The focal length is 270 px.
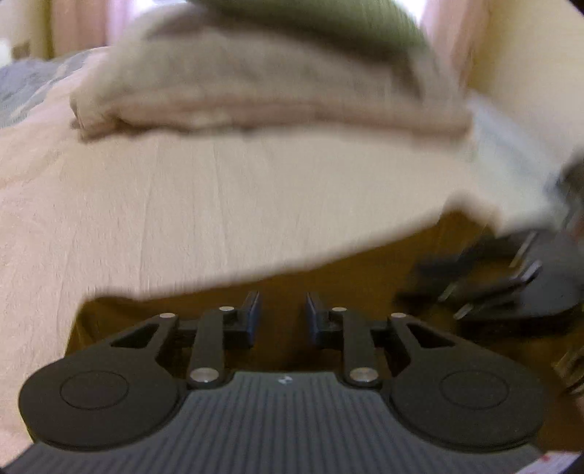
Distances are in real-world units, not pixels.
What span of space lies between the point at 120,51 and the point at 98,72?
0.04 metres

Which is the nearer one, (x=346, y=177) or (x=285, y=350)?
(x=285, y=350)

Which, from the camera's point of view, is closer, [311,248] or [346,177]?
[311,248]

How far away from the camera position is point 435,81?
369 mm

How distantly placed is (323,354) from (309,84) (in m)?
0.33

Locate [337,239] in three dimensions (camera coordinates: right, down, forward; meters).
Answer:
(0.041, -0.003, 0.221)

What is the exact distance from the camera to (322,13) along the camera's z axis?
28.3 centimetres

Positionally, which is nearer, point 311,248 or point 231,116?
point 311,248

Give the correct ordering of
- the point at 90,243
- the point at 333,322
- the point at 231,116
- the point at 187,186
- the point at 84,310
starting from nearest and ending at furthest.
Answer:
1. the point at 333,322
2. the point at 84,310
3. the point at 90,243
4. the point at 187,186
5. the point at 231,116

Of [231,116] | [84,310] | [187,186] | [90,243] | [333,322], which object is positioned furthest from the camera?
[231,116]

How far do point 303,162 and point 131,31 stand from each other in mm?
313

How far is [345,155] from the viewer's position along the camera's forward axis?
313 millimetres

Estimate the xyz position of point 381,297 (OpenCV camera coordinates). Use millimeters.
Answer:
(67, 39, 184)

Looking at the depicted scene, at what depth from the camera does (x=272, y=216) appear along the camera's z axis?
0.752 feet

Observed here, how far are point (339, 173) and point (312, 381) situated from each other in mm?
256

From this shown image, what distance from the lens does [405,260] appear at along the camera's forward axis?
21.1cm

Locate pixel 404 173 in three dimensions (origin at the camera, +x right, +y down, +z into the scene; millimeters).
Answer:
(147, -87, 312)

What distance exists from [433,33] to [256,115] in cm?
174.6

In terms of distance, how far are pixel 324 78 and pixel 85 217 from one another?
338mm

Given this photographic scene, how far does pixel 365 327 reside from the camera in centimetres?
8.9

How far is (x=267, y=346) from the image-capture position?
151mm

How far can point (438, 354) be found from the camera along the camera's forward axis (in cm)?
6.5

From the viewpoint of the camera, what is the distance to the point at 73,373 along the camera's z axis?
51 mm
